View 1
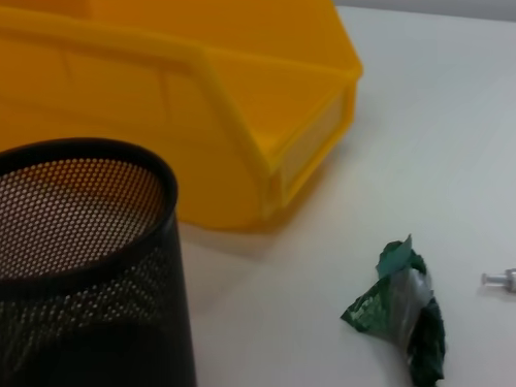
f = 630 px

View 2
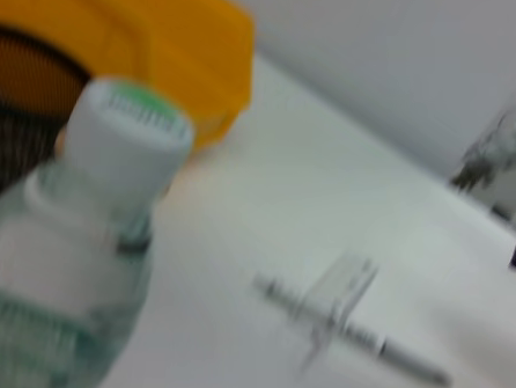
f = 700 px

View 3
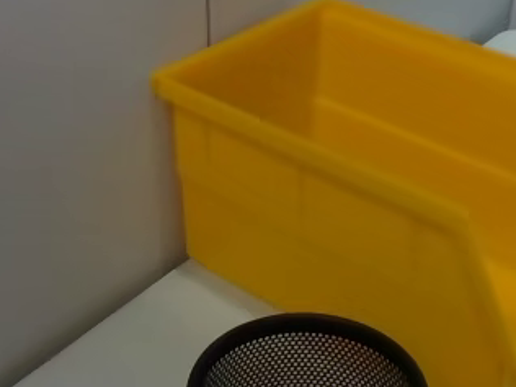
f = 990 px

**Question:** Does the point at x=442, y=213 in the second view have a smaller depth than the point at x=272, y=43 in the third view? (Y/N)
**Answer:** N

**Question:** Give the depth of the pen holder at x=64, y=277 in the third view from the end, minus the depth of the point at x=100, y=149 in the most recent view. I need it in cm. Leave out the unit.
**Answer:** -31.1

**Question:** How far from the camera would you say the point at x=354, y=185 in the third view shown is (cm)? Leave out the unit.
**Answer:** 43.6

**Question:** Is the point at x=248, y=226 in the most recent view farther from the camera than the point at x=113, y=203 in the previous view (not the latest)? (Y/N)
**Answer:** Y

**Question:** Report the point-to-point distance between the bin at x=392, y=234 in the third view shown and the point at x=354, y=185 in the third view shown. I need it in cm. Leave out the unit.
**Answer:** 2.7

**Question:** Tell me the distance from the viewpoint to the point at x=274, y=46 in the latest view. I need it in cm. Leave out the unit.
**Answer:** 55.4

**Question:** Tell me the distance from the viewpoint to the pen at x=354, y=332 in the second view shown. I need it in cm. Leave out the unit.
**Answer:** 46.7

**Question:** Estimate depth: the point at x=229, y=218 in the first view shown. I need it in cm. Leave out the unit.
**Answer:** 34.1

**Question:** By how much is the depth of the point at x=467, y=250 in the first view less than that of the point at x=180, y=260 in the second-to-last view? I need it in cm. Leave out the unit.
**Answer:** 10.1

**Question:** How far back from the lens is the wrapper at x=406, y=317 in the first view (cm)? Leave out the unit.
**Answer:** 27.3

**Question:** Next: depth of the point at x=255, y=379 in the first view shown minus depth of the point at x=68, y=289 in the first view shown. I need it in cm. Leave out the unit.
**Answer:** 9.5

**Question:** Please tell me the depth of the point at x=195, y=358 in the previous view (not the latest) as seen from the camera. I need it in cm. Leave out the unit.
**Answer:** 38.0

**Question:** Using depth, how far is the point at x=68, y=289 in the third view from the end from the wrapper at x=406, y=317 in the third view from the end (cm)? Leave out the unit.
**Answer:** 15.4

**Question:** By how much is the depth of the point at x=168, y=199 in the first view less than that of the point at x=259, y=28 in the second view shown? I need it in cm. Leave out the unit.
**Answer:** 66.8

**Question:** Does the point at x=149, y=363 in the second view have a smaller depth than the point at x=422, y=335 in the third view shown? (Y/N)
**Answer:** Y

